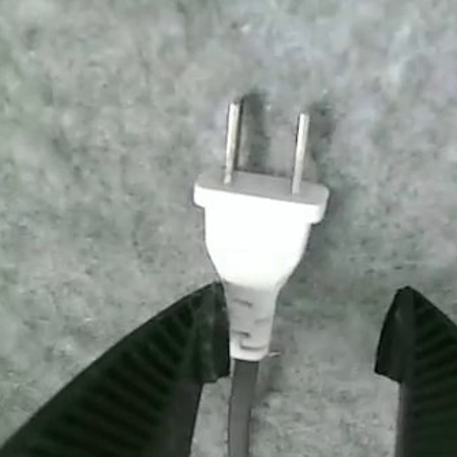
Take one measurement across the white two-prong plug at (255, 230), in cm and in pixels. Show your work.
Physical size ~ 2.0 cm
Edges: (204, 209), (304, 250)
Size in pixels = sqrt((304 - 204)**2 + (250 - 209)**2) = 108 px
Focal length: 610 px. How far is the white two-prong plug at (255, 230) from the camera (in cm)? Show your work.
Depth = focal length * physical size / size in pixels = 610 * 2.0 / 108 = 11.3 cm
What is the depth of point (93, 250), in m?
0.137
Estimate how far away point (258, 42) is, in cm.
10.9
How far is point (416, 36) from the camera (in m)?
0.104
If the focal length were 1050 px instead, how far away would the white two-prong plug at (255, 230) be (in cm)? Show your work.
Depth = focal length * physical size / size in pixels = 1050 * 2.0 / 108 = 19.4 cm
